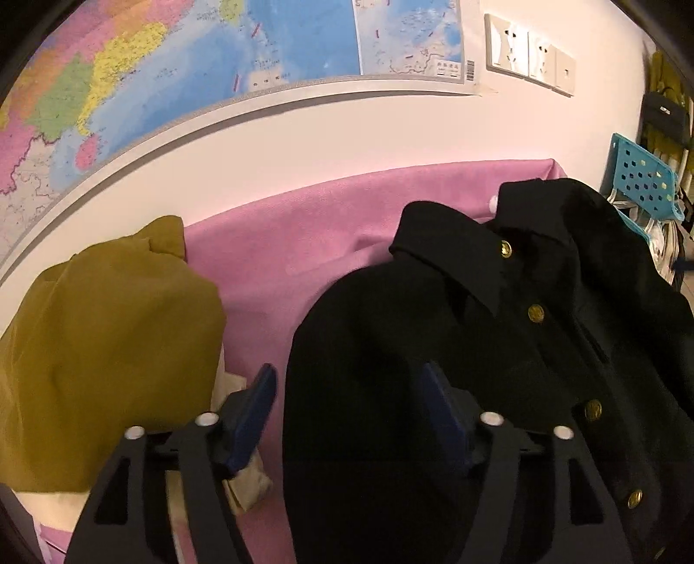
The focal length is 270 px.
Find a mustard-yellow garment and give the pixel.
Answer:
[99, 337]

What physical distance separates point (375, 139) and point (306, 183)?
80 mm

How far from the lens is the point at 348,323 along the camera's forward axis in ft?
0.529

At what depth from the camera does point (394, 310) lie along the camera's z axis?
0.161 meters

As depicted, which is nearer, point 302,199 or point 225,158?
point 225,158

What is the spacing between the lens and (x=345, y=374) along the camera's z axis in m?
0.141

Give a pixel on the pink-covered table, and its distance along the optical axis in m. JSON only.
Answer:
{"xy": [303, 229], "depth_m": 0.245}

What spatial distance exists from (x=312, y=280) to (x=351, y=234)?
0.075m

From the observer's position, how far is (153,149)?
15.0cm

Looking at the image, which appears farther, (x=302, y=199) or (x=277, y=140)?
(x=302, y=199)

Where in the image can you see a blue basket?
(642,177)

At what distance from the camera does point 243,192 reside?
0.217m

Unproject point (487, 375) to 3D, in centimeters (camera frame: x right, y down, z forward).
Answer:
(7.7, 4.3, 13.0)

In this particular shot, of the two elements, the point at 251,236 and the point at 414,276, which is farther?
the point at 251,236

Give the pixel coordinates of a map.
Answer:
(217, 57)

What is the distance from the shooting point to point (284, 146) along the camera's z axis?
0.661ft

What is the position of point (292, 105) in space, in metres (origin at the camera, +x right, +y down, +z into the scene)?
(-0.046, -0.159, 0.176)

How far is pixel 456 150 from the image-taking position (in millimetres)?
257

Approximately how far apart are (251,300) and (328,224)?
0.338 feet

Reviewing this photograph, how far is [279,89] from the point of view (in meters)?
0.160

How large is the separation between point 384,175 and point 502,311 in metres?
0.176
